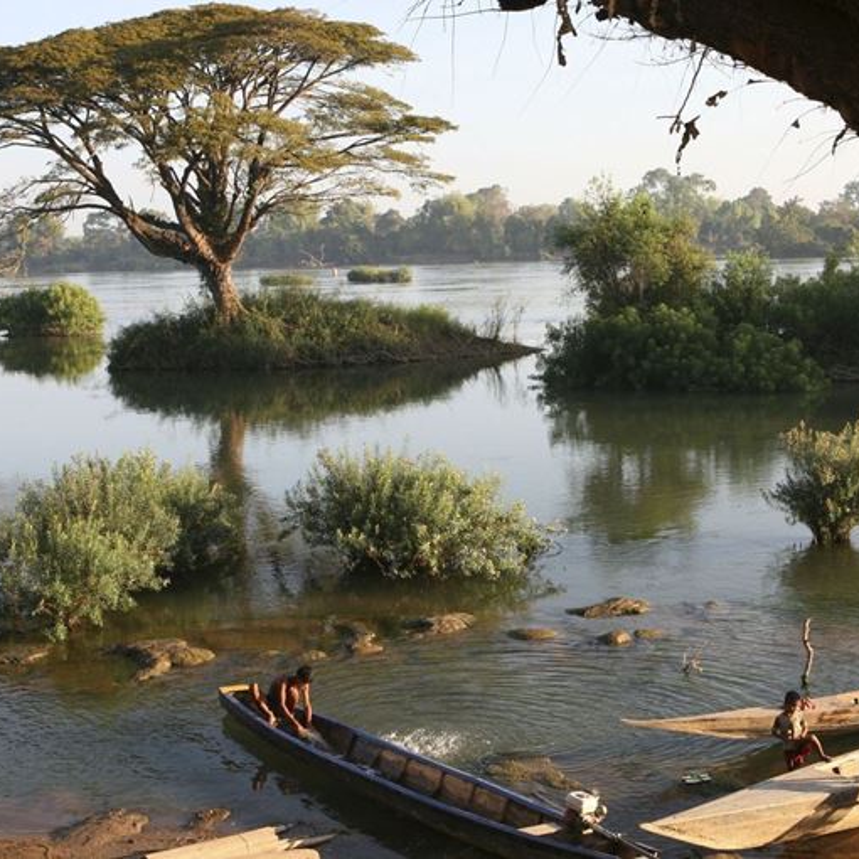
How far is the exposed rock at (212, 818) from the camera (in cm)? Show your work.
Edges: (188, 823), (230, 816)
Real size ~ 35.6 cm
Size in pixels = sqrt((230 - 188)**2 + (823 - 816)**2) = 43 px
Focal length ~ 1350 px
Distance from the camera = focal length * real size / size in pixels = 1350 * 35.6 / 43 = 1117.7 cm
